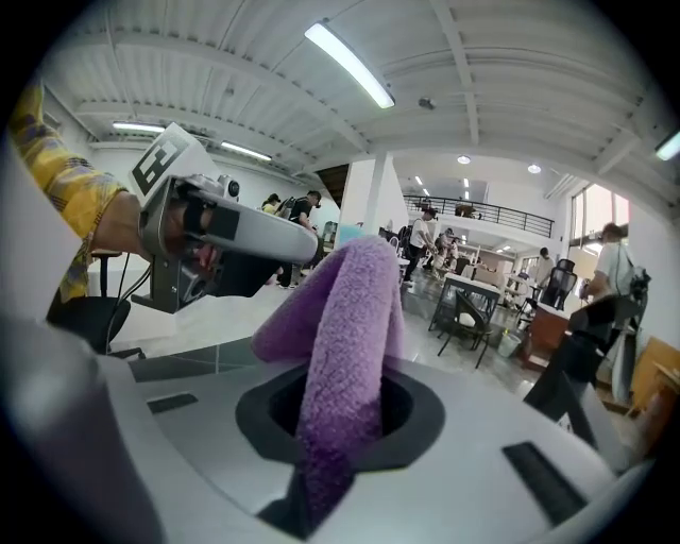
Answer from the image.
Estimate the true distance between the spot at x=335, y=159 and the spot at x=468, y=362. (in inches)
164.8 inches

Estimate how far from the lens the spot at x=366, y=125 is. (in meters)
2.113 meters

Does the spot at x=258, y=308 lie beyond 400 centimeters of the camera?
No

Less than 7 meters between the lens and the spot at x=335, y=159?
Yes

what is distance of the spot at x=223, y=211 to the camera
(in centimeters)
8.3 centimeters

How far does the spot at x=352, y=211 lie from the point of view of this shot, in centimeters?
351.3 centimeters

